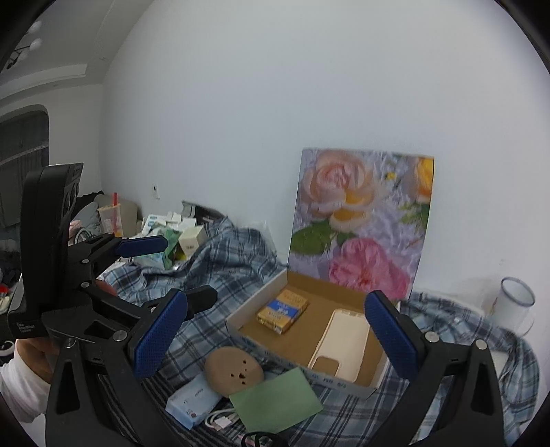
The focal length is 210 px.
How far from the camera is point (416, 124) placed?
0.316 m

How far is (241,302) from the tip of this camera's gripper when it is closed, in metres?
0.301

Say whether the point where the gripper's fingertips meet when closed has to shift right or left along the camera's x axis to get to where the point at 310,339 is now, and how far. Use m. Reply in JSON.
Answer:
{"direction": "right", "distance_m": 0.057}

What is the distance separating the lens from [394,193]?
1.162 ft

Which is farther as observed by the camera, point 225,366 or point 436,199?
point 436,199

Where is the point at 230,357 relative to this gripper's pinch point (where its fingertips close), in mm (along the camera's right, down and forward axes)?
(-60, 133, 111)

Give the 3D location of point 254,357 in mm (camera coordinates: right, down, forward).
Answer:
(-31, 193, 279)

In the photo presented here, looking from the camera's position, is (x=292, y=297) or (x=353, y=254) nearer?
(x=292, y=297)

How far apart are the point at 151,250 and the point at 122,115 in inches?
67.83

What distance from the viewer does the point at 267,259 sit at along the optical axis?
1.587ft

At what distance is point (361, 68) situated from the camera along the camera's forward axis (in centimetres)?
33.7

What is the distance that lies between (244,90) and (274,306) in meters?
0.581

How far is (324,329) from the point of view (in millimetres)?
320

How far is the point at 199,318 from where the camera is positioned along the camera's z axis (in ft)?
1.150

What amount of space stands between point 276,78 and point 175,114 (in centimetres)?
52.4

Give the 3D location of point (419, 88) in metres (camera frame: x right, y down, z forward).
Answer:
(0.296, -0.289, 0.282)

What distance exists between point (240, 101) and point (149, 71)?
2.904ft

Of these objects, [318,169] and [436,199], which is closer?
[436,199]

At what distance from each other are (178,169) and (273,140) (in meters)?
0.495

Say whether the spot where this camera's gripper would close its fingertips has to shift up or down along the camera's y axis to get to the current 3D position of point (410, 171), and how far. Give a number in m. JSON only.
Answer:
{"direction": "up", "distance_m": 0.148}

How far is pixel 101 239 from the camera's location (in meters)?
0.165

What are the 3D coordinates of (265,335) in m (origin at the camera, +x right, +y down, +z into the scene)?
(-0.014, 0.172, 0.317)

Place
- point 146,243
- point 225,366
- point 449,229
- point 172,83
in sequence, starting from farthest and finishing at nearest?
point 172,83 > point 449,229 > point 225,366 > point 146,243

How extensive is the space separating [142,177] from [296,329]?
123.8cm

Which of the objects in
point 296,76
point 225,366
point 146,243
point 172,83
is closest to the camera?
point 146,243

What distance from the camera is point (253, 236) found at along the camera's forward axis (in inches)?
21.94

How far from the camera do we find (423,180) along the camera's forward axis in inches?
12.42
